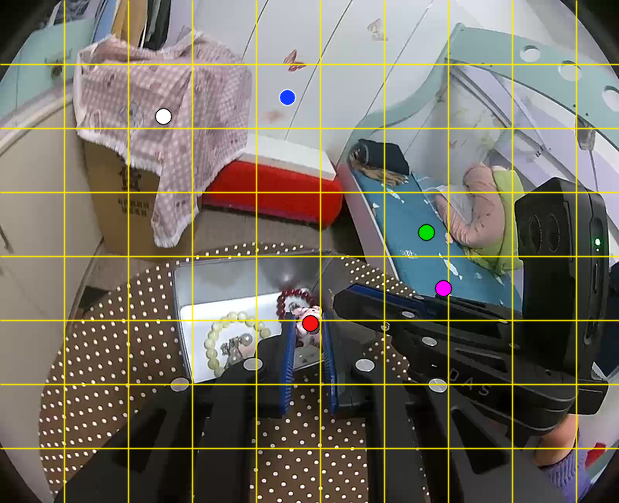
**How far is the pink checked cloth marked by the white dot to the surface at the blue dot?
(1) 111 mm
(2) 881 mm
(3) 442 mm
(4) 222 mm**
(2)

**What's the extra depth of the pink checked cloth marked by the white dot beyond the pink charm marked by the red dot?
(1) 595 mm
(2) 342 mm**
(2)

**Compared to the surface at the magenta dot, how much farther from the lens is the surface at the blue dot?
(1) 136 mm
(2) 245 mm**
(2)

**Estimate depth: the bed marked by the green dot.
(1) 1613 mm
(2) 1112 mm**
(2)

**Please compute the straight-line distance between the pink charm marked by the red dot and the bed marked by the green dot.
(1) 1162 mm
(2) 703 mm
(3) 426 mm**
(1)

